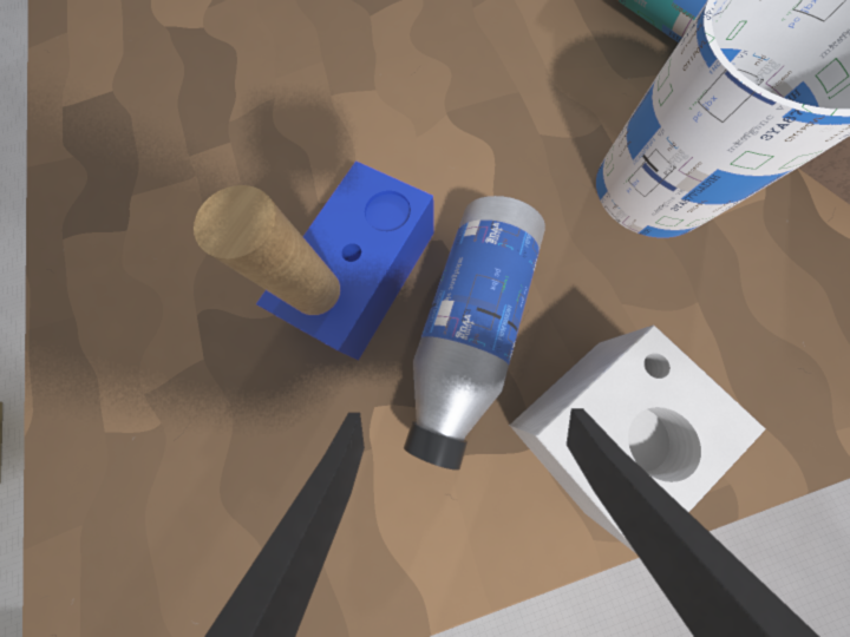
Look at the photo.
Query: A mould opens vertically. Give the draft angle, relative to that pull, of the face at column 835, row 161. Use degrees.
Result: 0 deg.
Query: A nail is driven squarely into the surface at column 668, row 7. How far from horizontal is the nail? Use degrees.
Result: 14 deg.
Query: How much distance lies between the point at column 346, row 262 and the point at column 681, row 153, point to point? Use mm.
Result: 176 mm.
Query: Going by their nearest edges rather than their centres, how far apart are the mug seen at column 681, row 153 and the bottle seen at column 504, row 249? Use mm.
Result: 61 mm.
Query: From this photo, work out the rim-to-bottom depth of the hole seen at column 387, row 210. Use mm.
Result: 3 mm.
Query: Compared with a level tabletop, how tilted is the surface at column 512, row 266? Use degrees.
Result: 25 deg.
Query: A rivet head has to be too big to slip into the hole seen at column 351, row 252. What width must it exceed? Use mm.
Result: 11 mm.
